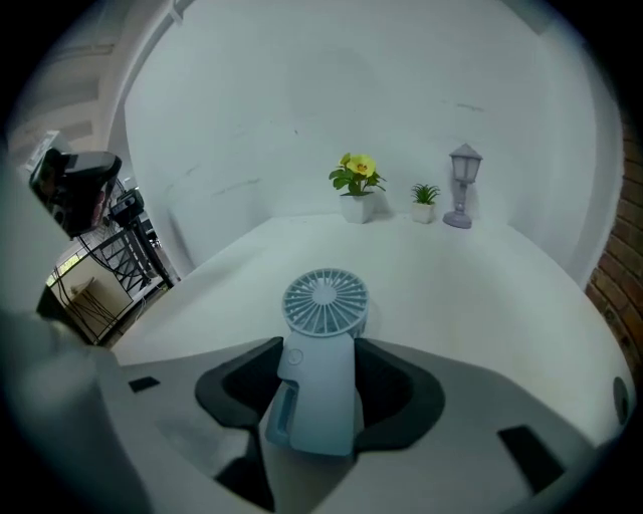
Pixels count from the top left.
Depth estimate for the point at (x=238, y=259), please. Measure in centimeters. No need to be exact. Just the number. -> 29
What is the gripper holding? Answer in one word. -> Fan
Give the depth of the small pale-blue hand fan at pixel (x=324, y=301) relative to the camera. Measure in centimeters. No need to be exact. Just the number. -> 11
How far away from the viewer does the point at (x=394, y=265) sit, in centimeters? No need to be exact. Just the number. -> 20
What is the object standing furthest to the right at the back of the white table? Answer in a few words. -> A small grey lamp post
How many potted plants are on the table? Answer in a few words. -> Two potted plants
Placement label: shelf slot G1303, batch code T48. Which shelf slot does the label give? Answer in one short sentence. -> The label gives shelf slot G1303.
